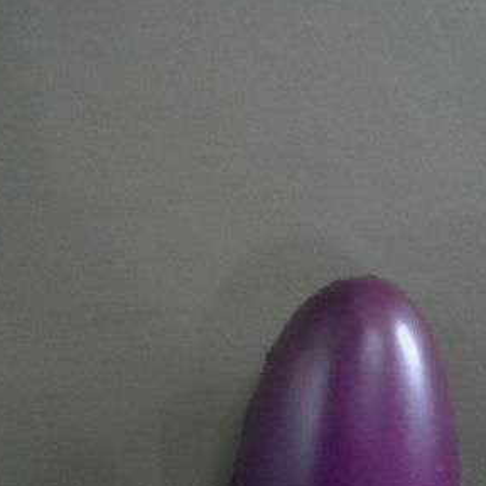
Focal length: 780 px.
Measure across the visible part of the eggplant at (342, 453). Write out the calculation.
Physical size ≈ 3.9 cm
Opposite edges: (240, 453), (458, 453)
Apparent size = 458 - 240 = 218 px
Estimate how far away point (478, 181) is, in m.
0.163
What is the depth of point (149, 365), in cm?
15.6
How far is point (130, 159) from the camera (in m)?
0.158
